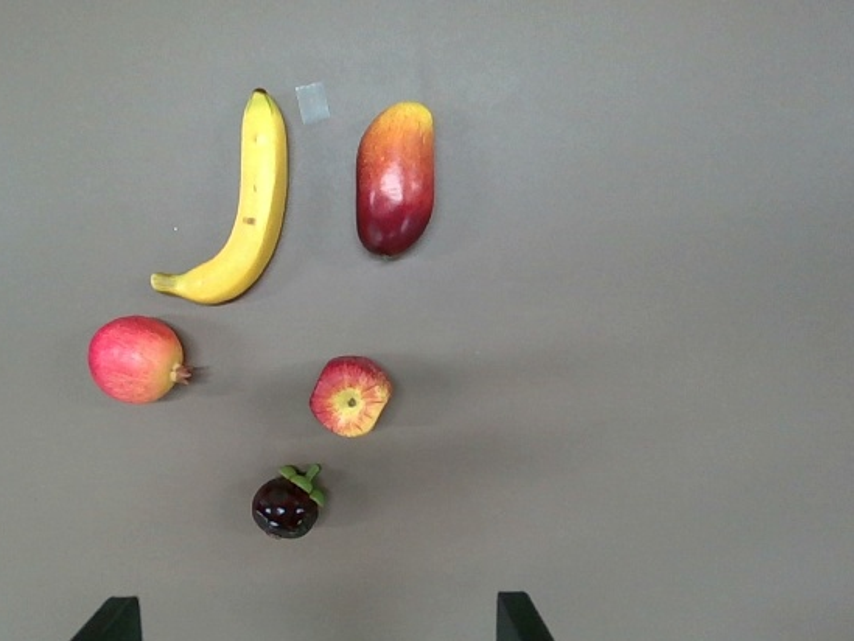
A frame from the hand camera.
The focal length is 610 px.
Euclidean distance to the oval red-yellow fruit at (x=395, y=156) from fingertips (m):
0.38
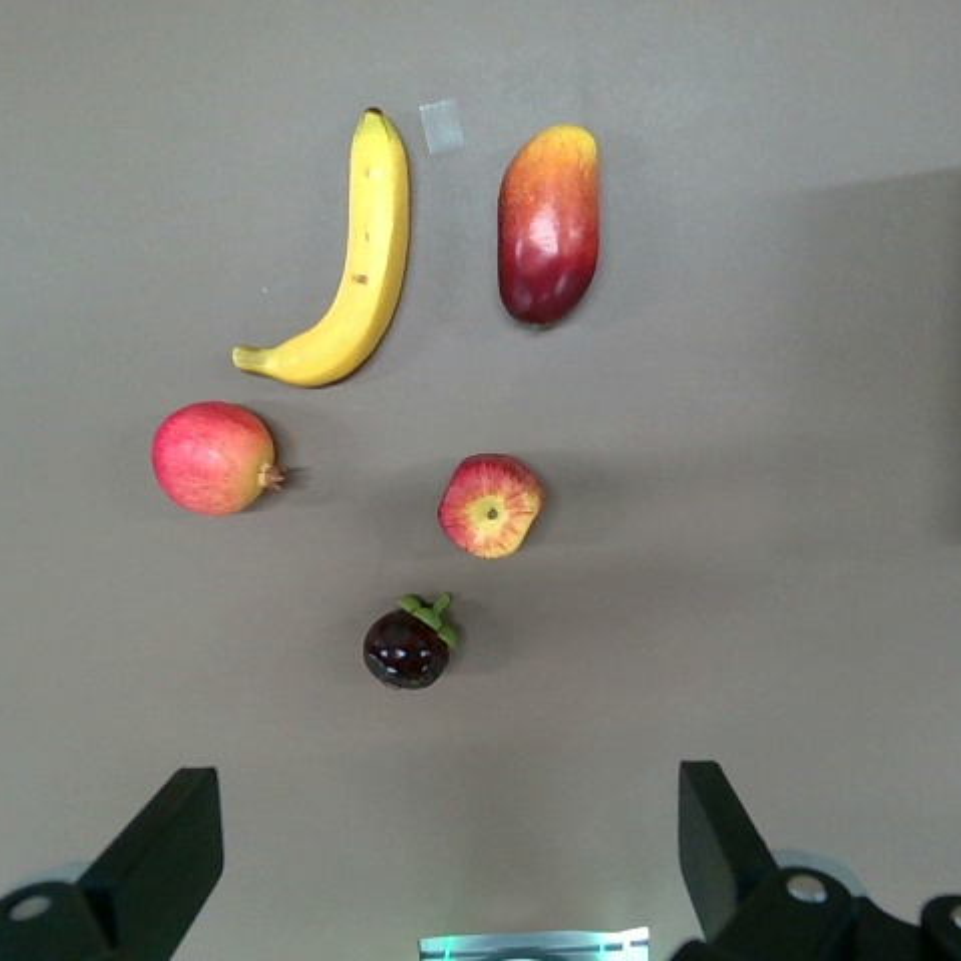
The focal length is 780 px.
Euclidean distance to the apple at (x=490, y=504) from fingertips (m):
0.34
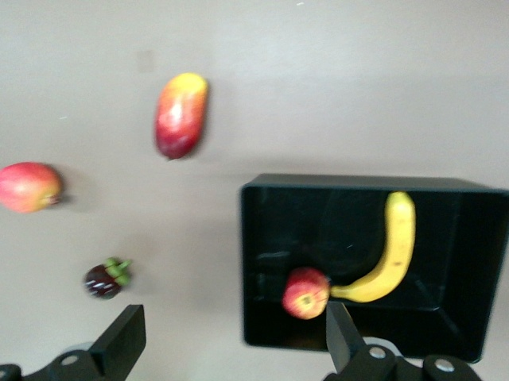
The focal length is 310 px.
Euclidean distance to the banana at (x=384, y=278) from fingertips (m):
0.35
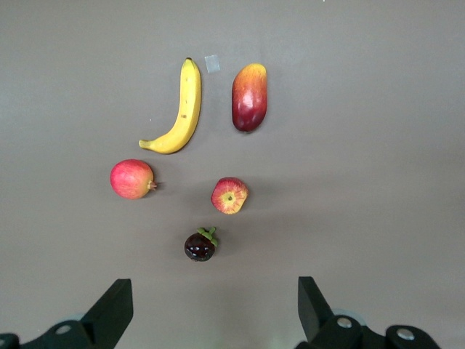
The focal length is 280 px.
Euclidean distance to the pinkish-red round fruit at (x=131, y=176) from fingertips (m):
0.40
